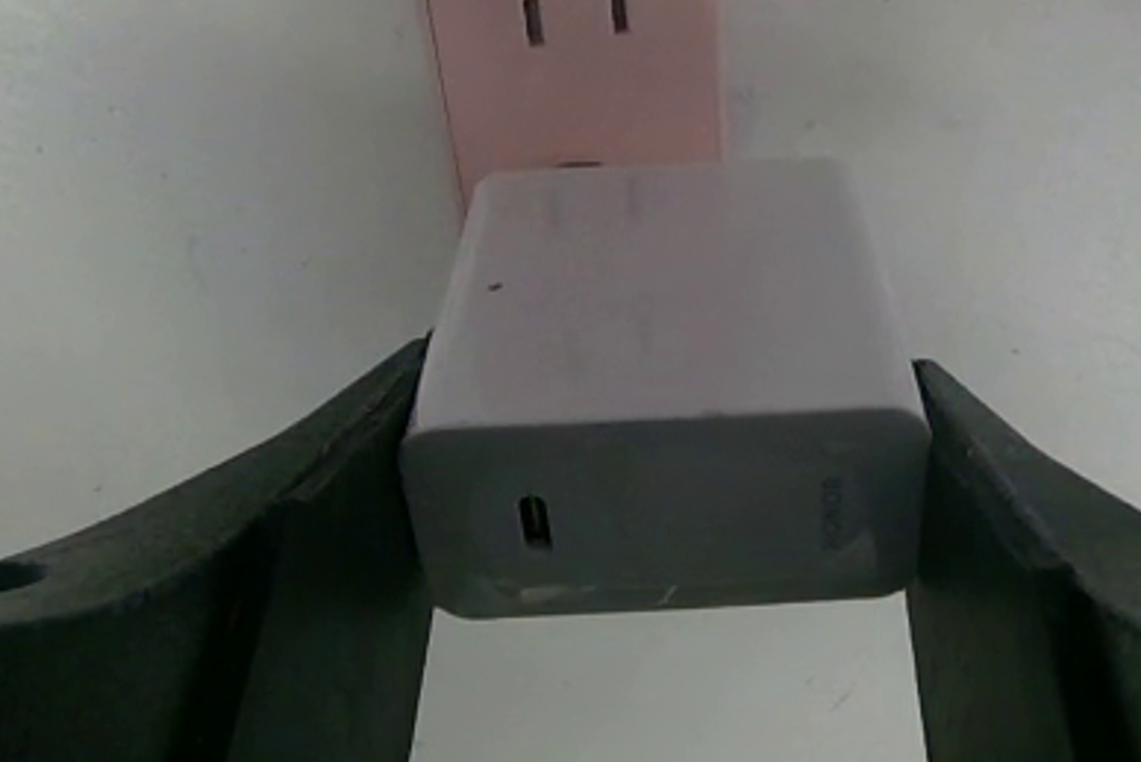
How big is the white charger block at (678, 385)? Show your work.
Real span ≈ 5.1 cm
Edge pixels: (418, 398), (911, 375)
Span in the image = sqrt((911 - 418)^2 + (398 - 375)^2) = 494 px
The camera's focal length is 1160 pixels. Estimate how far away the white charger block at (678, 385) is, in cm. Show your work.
Distance = focal length * real span / span in the image = 1160 * 5.1 / 494 = 12.0 cm
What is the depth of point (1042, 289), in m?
0.260
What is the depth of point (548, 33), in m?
0.167
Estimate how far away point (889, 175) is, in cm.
23.2
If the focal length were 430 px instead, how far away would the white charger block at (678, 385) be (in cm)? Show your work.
Distance = focal length * real span / span in the image = 430 * 5.1 / 494 = 4.4 cm
